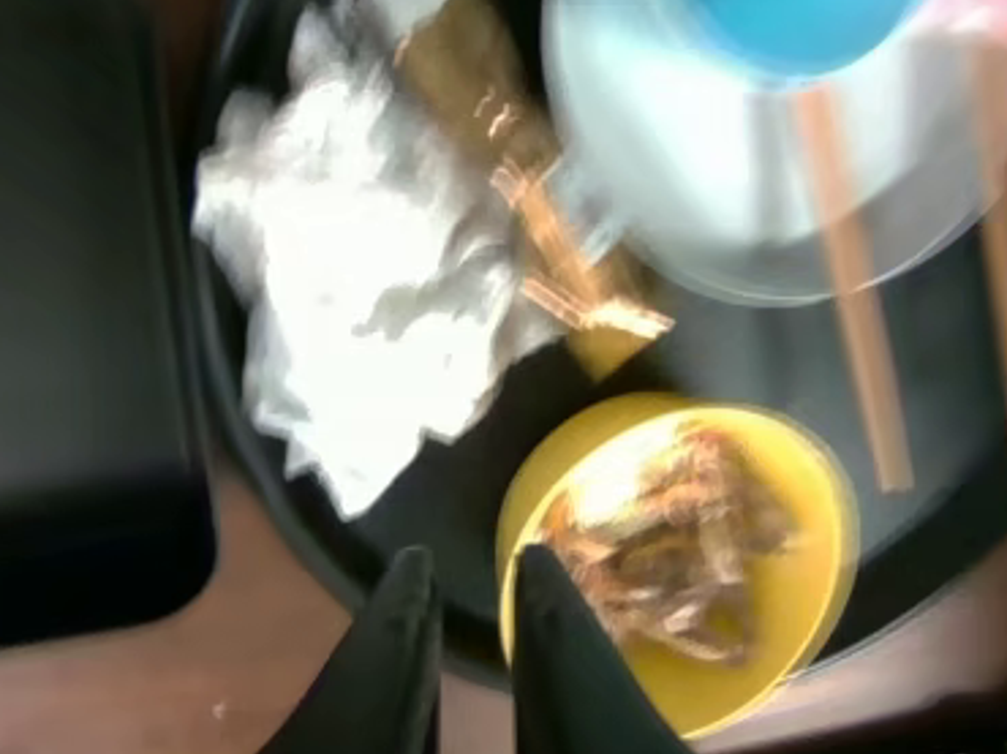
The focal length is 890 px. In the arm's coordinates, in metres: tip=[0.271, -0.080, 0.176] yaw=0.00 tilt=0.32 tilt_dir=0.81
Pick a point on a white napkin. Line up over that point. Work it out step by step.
White napkin: pixel (360, 292)
Spot straight below the gripper: (352, 271)
Error right in the picture: about 0.002 m
Error up in the picture: about -0.006 m
Picture right, in the arm's axes = (cos(yaw), sin(yaw)) = (cos(0.00), sin(0.00)) = (1.000, 0.000)
Picture up, in the arm's axes = (-sin(yaw), cos(yaw)) = (0.000, 1.000)
Move = error right * picture right + error up * picture up = 0.002 * (1.000, 0.000) + (-0.006) * (0.000, 1.000) = (0.002, -0.006) m
Goal = tip + move = (0.271, -0.080) + (0.002, -0.006) = (0.273, -0.086) m
Length of the move = sqrt(0.002^2 + (-0.006)^2) = 0.006 m
Already lined up (within 0.02 m)? 0.006 < 0.02, so yes
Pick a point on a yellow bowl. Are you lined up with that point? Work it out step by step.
Yellow bowl: pixel (684, 551)
Spot straight below the gripper: (352, 271)
Error right in the picture: about 0.113 m
Error up in the picture: about -0.107 m
Picture right, in the arm's axes = (cos(yaw), sin(yaw)) = (cos(0.00), sin(0.00)) = (1.000, 0.000)
Picture up, in the arm's axes = (-sin(yaw), cos(yaw)) = (0.000, 1.000)
Move = error right * picture right + error up * picture up = 0.113 * (1.000, 0.000) + (-0.107) * (0.000, 1.000) = (0.113, -0.107) m
Goal = tip + move = (0.271, -0.080) + (0.113, -0.107) = (0.384, -0.187) m
Length of the move = sqrt(0.113^2 + (-0.107)^2) = 0.156 m
Lined up (within 0.02 m)? 0.156 >= 0.02, so no
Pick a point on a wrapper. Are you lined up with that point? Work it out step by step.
Wrapper: pixel (523, 170)
Spot straight below the gripper: (352, 271)
Error right in the picture: about 0.048 m
Error up in the picture: about 0.029 m
Picture right, in the arm's axes = (cos(yaw), sin(yaw)) = (cos(0.00), sin(0.00)) = (1.000, 0.000)
Picture up, in the arm's axes = (-sin(yaw), cos(yaw)) = (0.000, 1.000)
Move = error right * picture right + error up * picture up = 0.048 * (1.000, 0.000) + 0.029 * (0.000, 1.000) = (0.048, 0.029) m
Goal = tip + move = (0.271, -0.080) + (0.048, 0.029) = (0.319, -0.051) m
Length of the move = sqrt(0.048^2 + 0.029^2) = 0.056 m
Lined up (within 0.02 m)? 0.056 >= 0.02, so no
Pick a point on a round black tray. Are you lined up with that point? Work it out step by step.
Round black tray: pixel (741, 357)
Spot straight below the gripper: (352, 271)
Error right in the picture: about 0.143 m
Error up in the picture: about -0.046 m
Picture right, in the arm's axes = (cos(yaw), sin(yaw)) = (cos(0.00), sin(0.00)) = (1.000, 0.000)
Picture up, in the arm's axes = (-sin(yaw), cos(yaw)) = (0.000, 1.000)
Move = error right * picture right + error up * picture up = 0.143 * (1.000, 0.000) + (-0.046) * (0.000, 1.000) = (0.143, -0.046) m
Goal = tip + move = (0.271, -0.080) + (0.143, -0.046) = (0.414, -0.126) m
Length of the move = sqrt(0.143^2 + (-0.046)^2) = 0.150 m
Lined up (within 0.02 m)? 0.150 >= 0.02, so no
